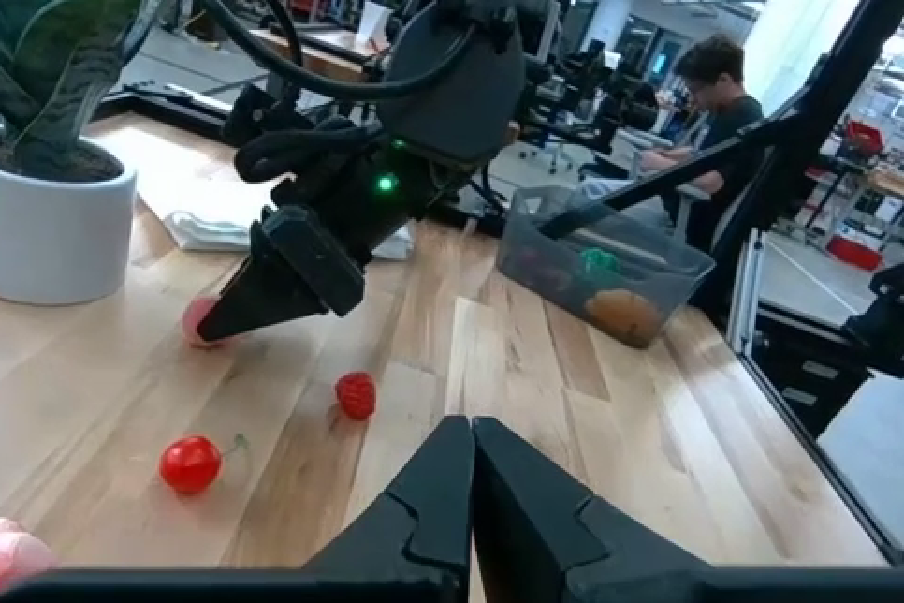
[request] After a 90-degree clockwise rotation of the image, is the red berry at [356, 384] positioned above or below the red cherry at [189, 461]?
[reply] Below
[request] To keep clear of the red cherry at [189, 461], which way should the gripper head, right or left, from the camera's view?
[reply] Right
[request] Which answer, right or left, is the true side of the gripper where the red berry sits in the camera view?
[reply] Left
